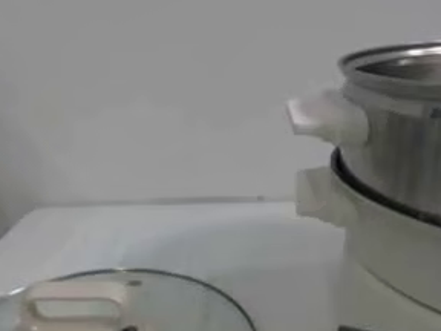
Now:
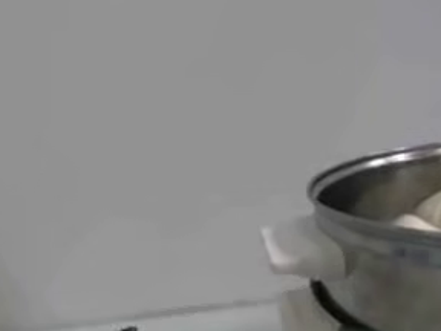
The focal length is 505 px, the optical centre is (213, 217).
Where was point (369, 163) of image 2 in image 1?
[407, 52]
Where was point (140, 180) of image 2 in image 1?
[170, 63]
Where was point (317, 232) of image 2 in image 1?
[344, 101]
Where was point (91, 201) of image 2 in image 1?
[119, 81]
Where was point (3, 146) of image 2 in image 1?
[35, 14]
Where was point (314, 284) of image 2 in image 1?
[336, 160]
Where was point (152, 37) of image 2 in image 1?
out of view
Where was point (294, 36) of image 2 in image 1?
out of view
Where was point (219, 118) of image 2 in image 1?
[258, 4]
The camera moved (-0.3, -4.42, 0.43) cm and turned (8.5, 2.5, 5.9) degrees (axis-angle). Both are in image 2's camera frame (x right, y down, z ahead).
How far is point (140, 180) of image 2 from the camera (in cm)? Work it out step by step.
Match in image 1: (170, 63)
Lens distortion: small
With the camera's turn undone = (170, 63) rotated by (-8.5, -2.5, -5.9) degrees = (138, 147)
Shift in y = 147 - 180 = -33 px
Pixels from centre = 147 - 217 = -70 px
Depth = (focal length * move down - pixels from centre * move ahead) / shift = (505 * (-4.42) - (-70) * 0.43) / (-33) = (-2232.1 - (-30.1)) / (-33) = -2202 / (-33) = 66.7 cm
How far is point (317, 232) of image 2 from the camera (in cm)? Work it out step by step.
Match in image 1: (344, 101)
Lens distortion: small
With the camera's turn undone = (344, 101) rotated by (-8.5, -2.5, -5.9) degrees = (310, 167)
Shift in y = 167 - 232 = -65 px
Pixels from centre = 167 - 217 = -50 px
Depth = (focal length * move down - pixels from centre * move ahead) / shift = (505 * (-4.42) - (-50) * 0.43) / (-65) = (-2232.1 - (-21.5)) / (-65) = -2210.6 / (-65) = 34.0 cm
